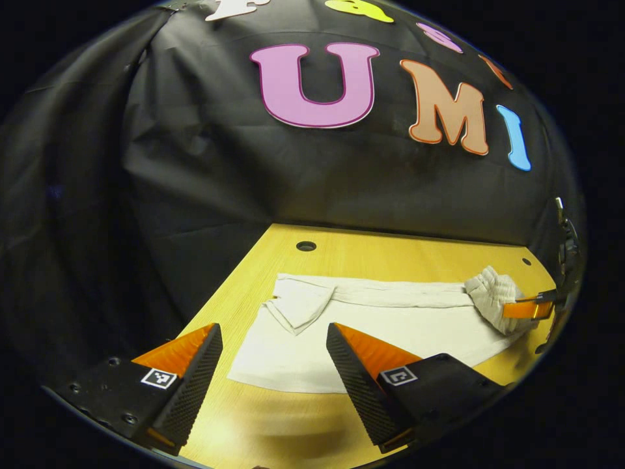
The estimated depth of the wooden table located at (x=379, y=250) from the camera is 0.54 meters.
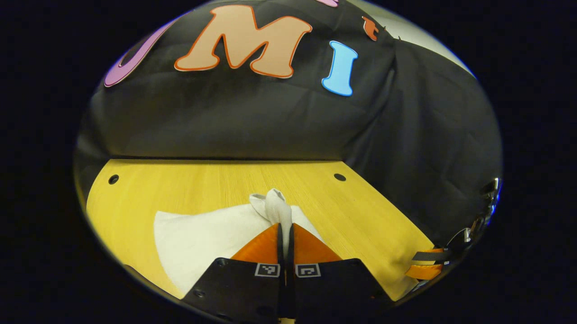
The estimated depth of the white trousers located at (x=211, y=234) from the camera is 0.19 meters.
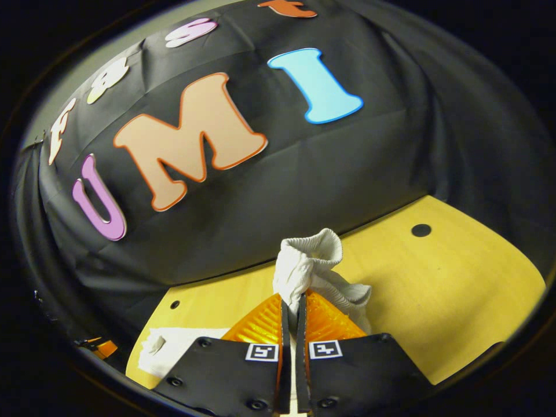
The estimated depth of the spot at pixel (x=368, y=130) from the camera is 0.31 meters.
